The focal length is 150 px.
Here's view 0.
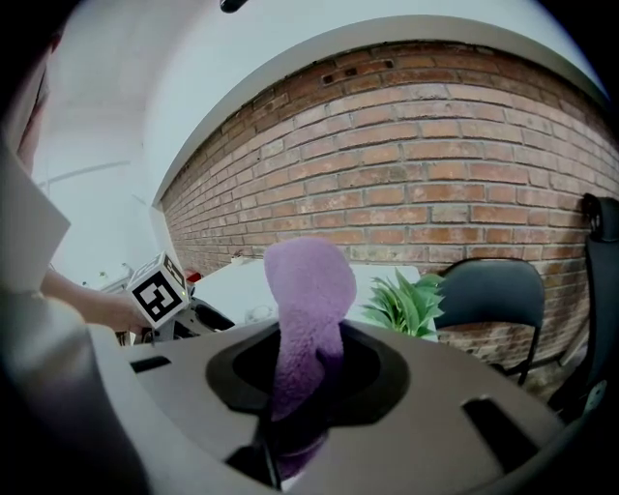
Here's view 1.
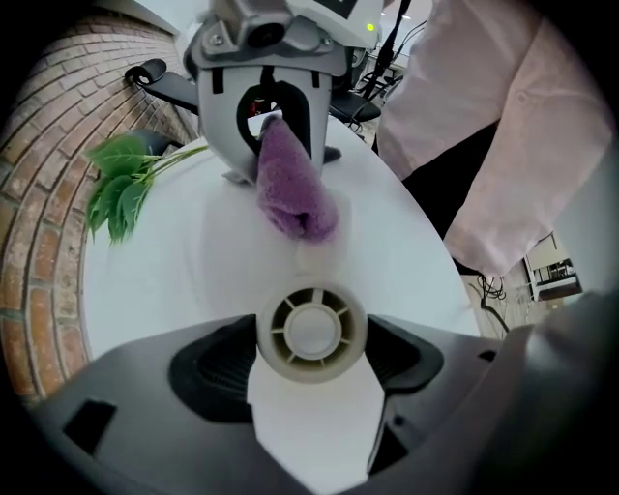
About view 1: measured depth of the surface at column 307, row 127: 3.6 inches
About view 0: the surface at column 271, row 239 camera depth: 24.5 inches
